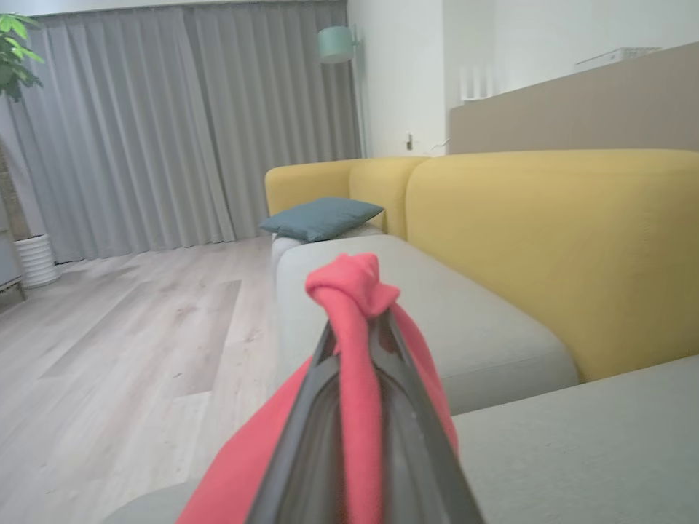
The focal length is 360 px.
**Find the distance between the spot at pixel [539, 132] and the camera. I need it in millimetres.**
1194 mm.

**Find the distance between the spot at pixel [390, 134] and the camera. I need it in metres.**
2.665 m.

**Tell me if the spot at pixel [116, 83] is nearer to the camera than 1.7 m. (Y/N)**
N.

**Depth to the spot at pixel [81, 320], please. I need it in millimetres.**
1938 mm.

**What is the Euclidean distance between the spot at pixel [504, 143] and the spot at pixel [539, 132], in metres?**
0.207 m.

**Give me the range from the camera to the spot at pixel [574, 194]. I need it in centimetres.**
69.6 cm.

